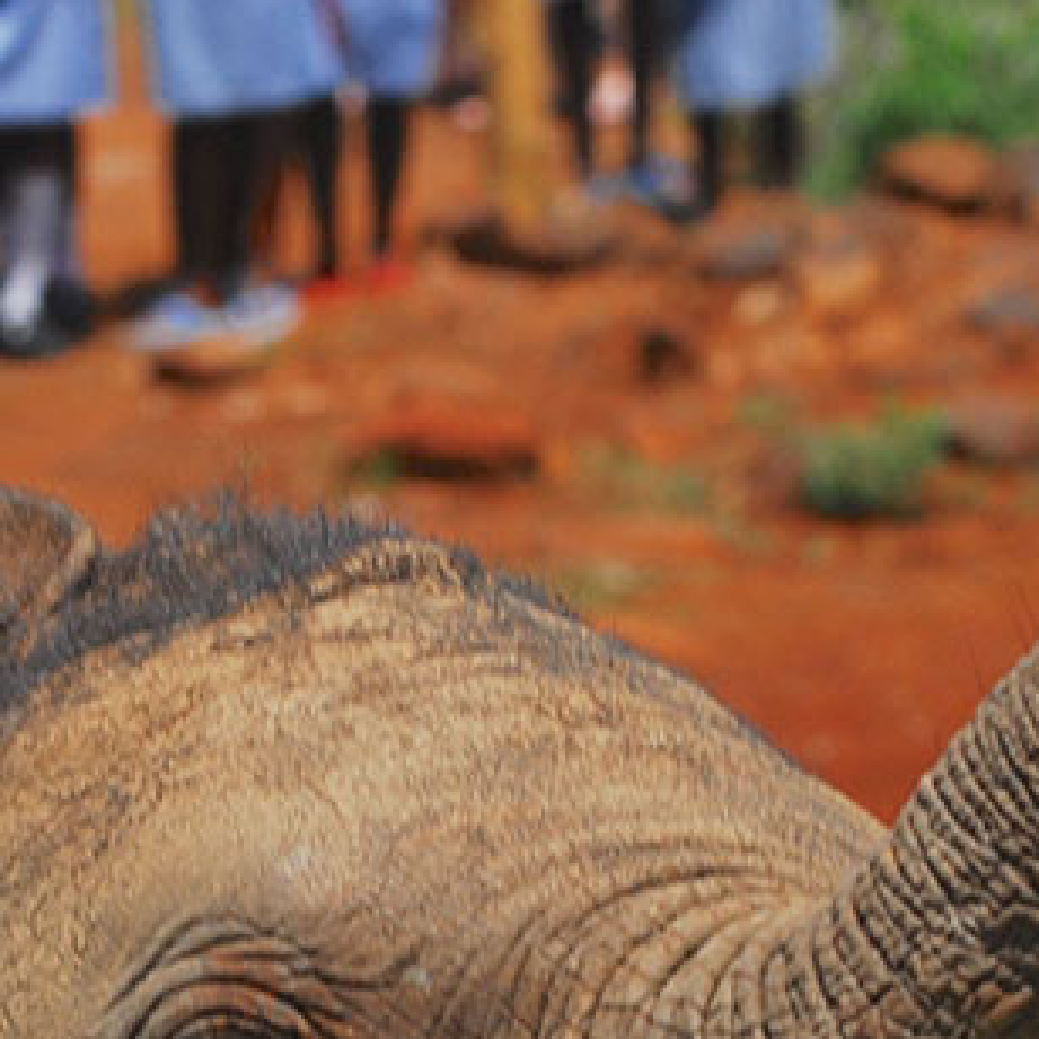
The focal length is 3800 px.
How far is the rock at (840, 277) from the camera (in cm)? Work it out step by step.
Edges: (797, 280), (882, 280)
Real span ≈ 26.7 cm
Span in pixels = 882 − 797 = 85 px
Depth = focal length × real span ÷ span in pixels = 3800 × 26.7 ÷ 85 = 1193.6 cm
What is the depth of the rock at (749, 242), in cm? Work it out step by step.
Edges: (690, 237), (809, 237)
Real span ≈ 38.2 cm
Span in pixels = 809 − 690 = 119 px
Depth = focal length × real span ÷ span in pixels = 3800 × 38.2 ÷ 119 = 1219.8 cm
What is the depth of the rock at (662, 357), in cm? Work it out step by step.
Edges: (634, 355), (698, 355)
Real span ≈ 19.3 cm
Span in pixels = 698 − 634 = 64 px
Depth = focal length × real span ÷ span in pixels = 3800 × 19.3 ÷ 64 = 1145.9 cm
